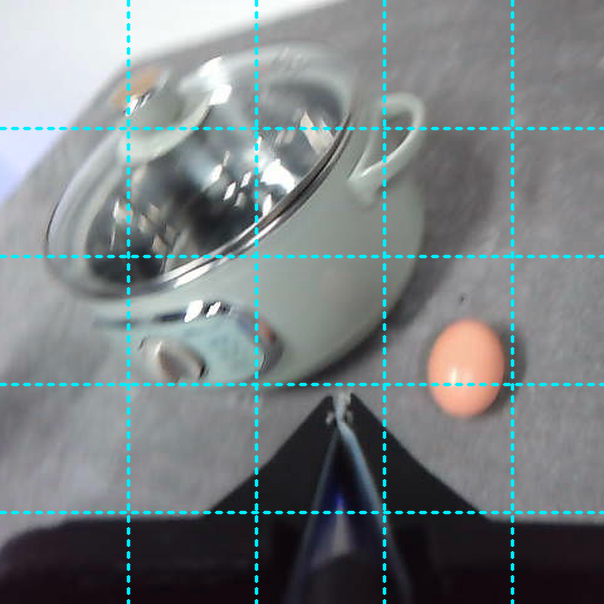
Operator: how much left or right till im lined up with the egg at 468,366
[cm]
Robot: right: 7.2 centimeters
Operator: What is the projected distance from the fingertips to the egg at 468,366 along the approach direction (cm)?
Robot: 16.6 centimeters
